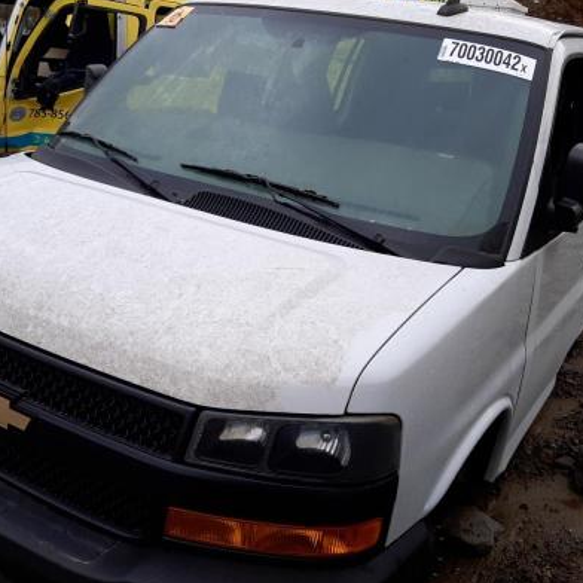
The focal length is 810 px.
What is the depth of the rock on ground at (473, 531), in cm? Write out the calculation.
Opposite edges: (445, 530), (501, 530)
Actual size: about 22.1 cm
Size in pixels = 501 - 445 = 56 px
Depth = focal length * actual size / size in pixels = 810 * 22.1 / 56 = 319.7 cm
